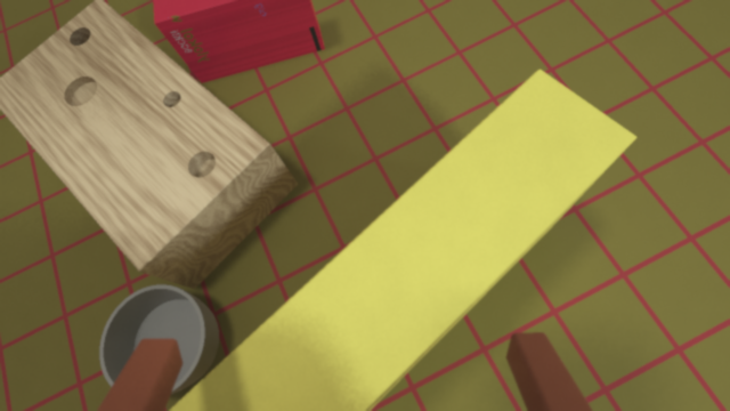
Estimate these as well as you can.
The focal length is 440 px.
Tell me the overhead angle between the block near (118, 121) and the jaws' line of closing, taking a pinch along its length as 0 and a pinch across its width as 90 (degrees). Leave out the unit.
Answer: 44
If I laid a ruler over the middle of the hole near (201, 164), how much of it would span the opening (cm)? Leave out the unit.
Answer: 1.3
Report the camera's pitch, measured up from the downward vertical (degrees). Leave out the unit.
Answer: 21
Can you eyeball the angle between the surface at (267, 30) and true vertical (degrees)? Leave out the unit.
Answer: 0
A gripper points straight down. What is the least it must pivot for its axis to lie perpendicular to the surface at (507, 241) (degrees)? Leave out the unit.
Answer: 0
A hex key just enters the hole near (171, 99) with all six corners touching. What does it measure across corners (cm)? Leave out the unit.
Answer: 0.9
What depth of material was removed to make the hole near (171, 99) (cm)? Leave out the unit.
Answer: 0.7
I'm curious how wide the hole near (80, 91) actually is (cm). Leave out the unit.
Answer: 1.8
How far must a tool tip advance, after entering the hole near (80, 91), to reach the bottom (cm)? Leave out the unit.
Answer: 0.5
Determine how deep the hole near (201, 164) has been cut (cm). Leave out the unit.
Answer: 0.8
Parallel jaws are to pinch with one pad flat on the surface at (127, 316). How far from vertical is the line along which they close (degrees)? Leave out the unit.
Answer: 83
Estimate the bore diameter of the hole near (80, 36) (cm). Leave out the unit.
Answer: 1.2
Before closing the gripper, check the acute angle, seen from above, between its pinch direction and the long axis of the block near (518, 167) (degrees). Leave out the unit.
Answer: 42
